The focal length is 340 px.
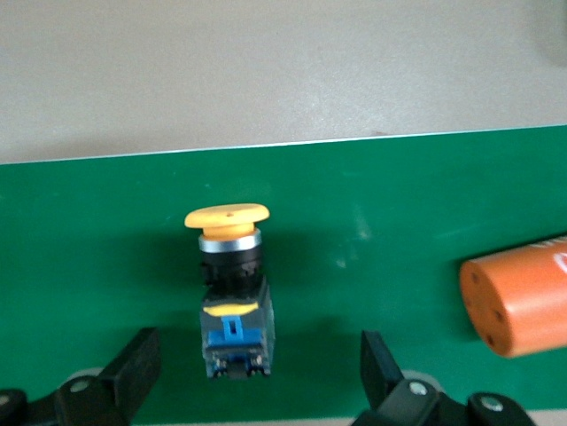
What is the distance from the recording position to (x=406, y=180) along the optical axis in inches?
6.74

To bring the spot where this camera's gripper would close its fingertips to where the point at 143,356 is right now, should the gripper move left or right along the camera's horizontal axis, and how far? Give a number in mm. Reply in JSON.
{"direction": "left", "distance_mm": 45}

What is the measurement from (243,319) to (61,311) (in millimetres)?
110

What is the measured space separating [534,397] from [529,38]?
223 millimetres

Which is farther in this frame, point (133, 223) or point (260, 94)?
point (260, 94)

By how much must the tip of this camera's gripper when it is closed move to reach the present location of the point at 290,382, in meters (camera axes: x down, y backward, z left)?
(0.030, -0.020, -0.013)

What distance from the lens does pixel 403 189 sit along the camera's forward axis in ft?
0.563

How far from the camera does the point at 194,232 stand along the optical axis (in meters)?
0.176

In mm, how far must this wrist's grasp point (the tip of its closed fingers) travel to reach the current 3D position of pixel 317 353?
36

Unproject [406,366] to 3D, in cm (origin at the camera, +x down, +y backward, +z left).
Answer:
(8.0, -18.1, -6.4)

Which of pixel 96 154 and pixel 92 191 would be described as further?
pixel 96 154

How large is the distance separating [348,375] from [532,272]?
10.2cm

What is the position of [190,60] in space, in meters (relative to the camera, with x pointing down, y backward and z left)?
(-0.108, -0.239, 0.067)

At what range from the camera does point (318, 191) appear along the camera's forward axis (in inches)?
6.81

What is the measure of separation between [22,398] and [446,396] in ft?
0.428

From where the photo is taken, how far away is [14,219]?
177 millimetres

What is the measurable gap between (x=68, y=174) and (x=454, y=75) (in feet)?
0.809

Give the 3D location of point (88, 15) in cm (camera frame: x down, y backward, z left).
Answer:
(-14.0, -23.8, 13.9)

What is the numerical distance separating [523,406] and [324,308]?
0.118 m

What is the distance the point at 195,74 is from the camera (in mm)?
240

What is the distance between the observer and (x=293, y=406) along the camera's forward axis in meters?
0.185

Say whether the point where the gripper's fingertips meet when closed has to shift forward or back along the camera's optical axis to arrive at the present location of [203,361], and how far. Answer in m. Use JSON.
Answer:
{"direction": "forward", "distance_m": 0.020}

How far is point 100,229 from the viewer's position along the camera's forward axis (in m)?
0.177

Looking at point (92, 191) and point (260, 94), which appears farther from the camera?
point (260, 94)

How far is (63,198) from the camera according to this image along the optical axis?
0.175 meters
